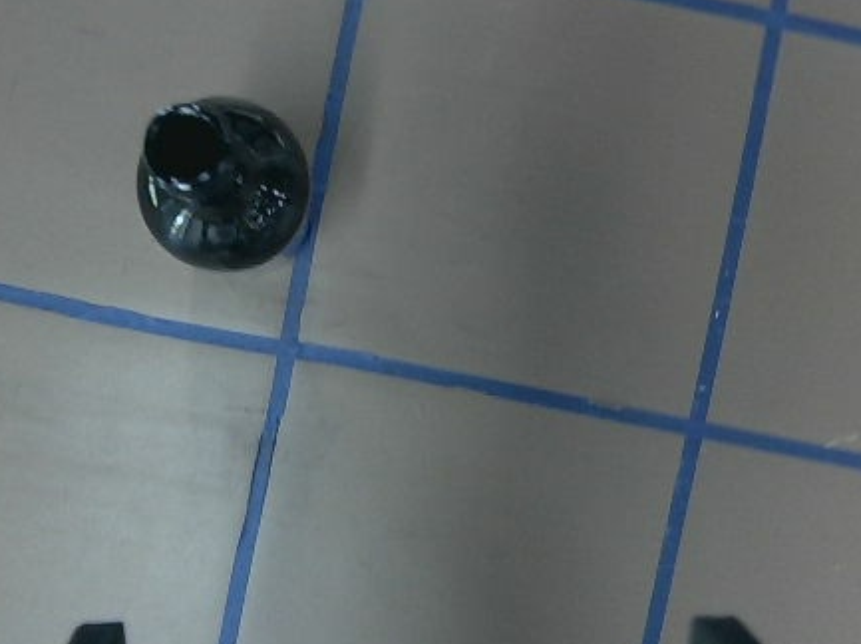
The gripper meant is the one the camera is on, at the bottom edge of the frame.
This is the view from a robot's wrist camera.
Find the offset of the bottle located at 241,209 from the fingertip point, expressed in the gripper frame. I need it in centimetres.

Left: 4.7cm, up: 7.6cm, forward: 21.3cm

